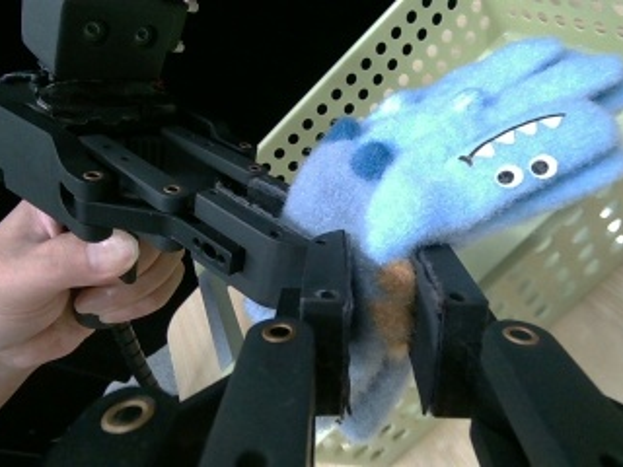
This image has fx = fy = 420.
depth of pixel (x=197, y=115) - 181 mm
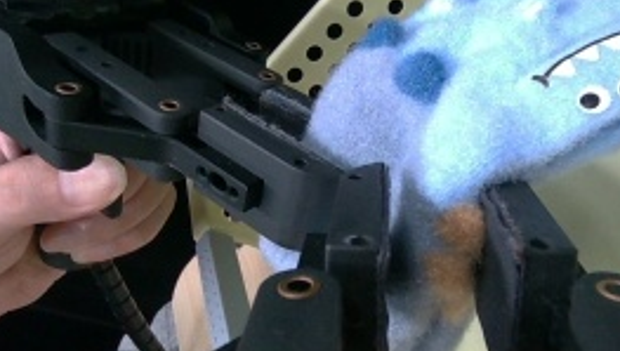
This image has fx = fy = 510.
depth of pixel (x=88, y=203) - 152 mm
